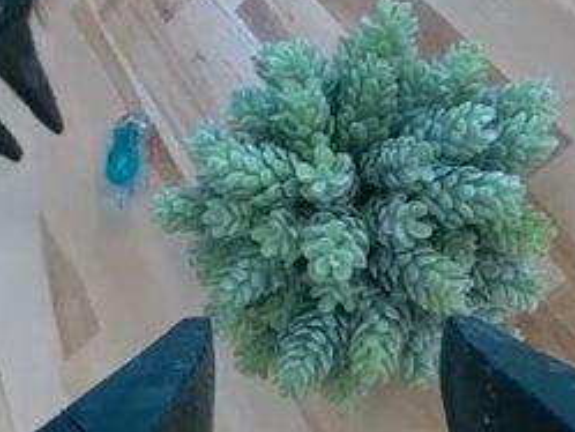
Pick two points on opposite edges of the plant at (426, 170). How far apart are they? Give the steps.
Physical size: about 14.0 cm
Edge pixels: (208, 289), (555, 101)
Size in the image = sqrt((555 - 208)^2 + (289 - 101)^2) = 395 px
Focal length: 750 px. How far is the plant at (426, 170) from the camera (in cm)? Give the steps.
Depth = focal length * physical size / size in the image = 750 * 14.0 / 395 = 26.6 cm
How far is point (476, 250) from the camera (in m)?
0.263
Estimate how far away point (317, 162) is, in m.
0.251
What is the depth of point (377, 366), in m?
0.254
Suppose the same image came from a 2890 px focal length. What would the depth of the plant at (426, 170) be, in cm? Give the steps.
Depth = focal length * physical size / size in the image = 2890 * 14.0 / 395 = 102.4 cm
